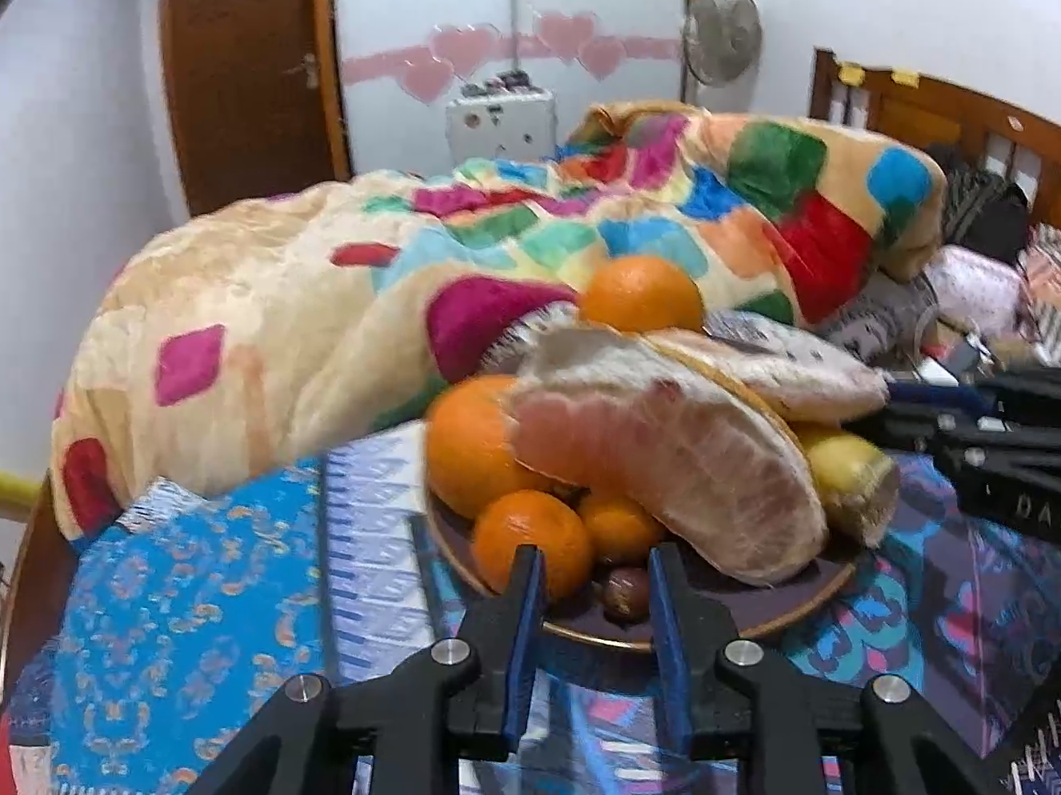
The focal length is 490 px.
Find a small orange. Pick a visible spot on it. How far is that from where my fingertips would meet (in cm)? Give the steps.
Where the fingertips would meet: pixel (598, 563), depth: about 13.1 cm
Small orange: pixel (524, 517), depth: about 14.6 cm
Ahead = object depth - fingertip depth = 14.6 - 13.1 = 1.5 cm
Right of the fingertips: about -2.2 cm
Down from the fingertips: about -1.0 cm
Distance = sqrt(ahead^2 + right^2 + down^2) = sqrt(1.5^2 + (-2.2)^2 + (-1.0)^2) = 2.8 cm
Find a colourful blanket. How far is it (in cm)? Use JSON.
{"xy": [270, 332], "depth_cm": 38.1}
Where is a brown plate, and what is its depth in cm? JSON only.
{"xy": [759, 610], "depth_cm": 14.6}
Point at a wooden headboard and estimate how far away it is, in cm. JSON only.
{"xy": [910, 108], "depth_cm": 94.9}
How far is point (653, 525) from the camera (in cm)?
16.0
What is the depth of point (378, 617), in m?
0.166
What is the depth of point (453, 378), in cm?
39.0
